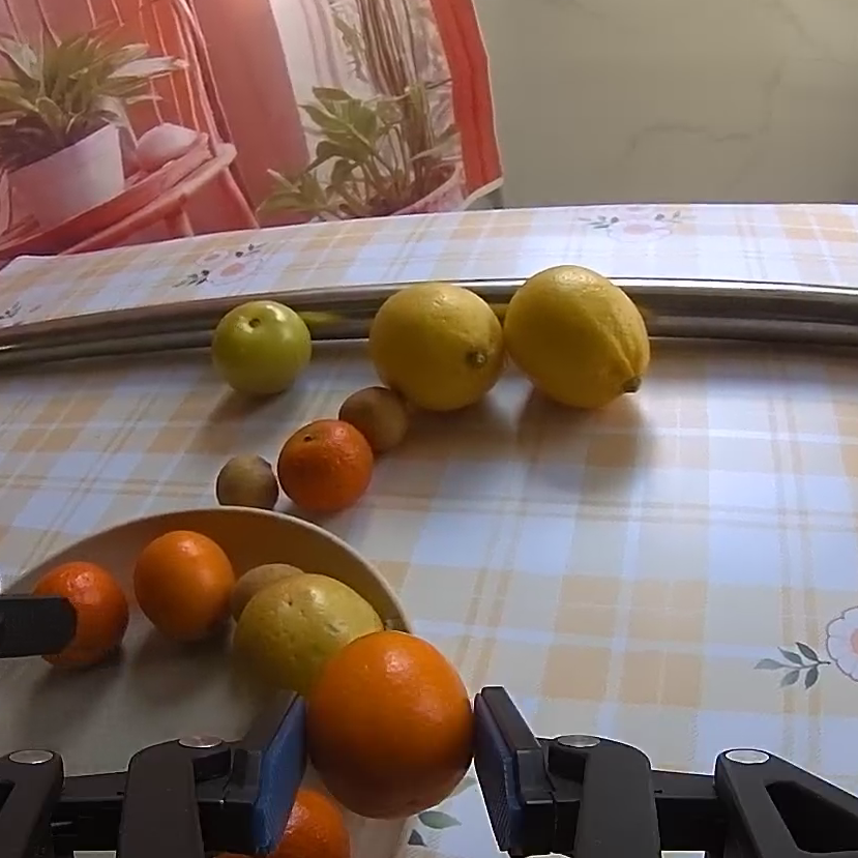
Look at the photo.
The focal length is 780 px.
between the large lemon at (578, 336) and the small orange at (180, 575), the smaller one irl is the small orange.
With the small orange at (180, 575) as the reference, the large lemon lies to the right in the picture.
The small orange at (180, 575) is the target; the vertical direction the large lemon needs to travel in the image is down.
